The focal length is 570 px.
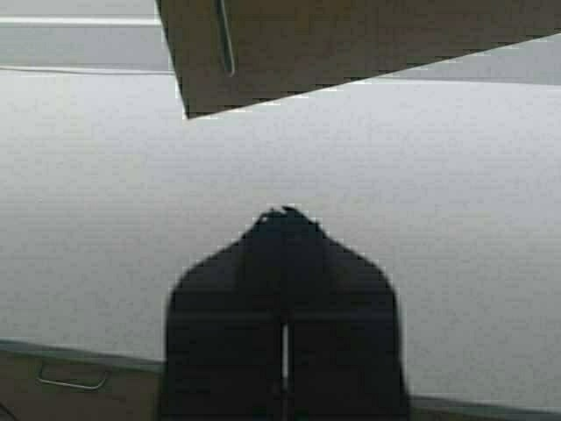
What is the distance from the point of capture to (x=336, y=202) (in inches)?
28.55

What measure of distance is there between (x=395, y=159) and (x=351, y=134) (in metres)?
0.079

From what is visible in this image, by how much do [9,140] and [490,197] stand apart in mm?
690

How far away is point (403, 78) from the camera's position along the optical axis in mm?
896

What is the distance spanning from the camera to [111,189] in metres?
0.753

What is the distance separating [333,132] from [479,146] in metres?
0.206

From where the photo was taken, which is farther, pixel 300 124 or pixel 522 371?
pixel 300 124

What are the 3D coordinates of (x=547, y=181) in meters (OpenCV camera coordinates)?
(0.319, -0.022, 0.739)

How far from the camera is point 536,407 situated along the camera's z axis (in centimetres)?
54.2

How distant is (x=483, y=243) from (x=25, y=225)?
574 millimetres

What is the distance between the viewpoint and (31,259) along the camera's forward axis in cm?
68.1

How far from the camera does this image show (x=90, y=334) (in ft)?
1.999

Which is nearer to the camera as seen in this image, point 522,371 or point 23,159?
point 522,371

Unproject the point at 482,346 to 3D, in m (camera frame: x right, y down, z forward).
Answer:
(0.185, 0.156, 0.585)

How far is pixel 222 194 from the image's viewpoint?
2.433ft

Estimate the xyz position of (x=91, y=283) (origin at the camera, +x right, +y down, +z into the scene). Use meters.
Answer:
(-0.249, 0.100, 0.653)

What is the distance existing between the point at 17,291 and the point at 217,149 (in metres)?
0.313

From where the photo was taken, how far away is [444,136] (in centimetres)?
80.3

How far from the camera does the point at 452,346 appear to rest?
58.7cm

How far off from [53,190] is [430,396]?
54.6 centimetres
